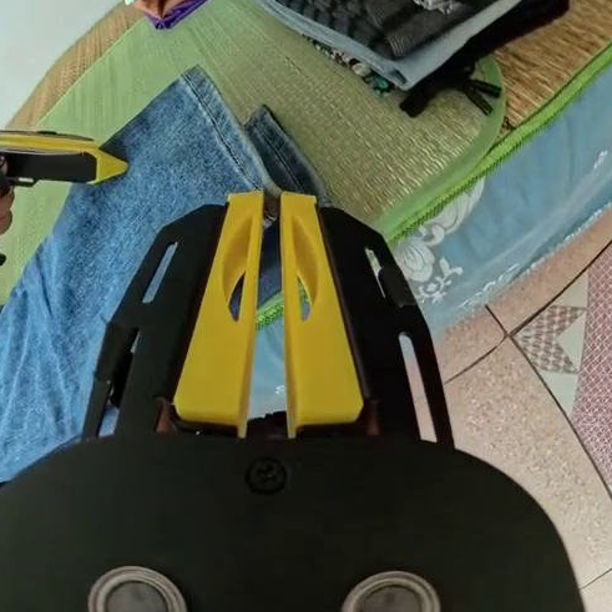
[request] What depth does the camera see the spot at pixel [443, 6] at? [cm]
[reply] 15.4
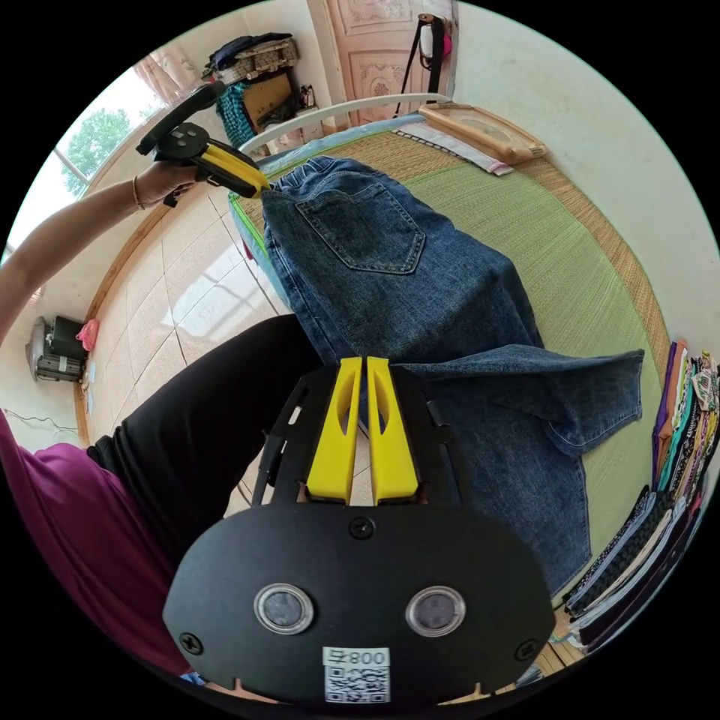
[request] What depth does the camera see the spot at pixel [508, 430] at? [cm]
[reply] 25.1
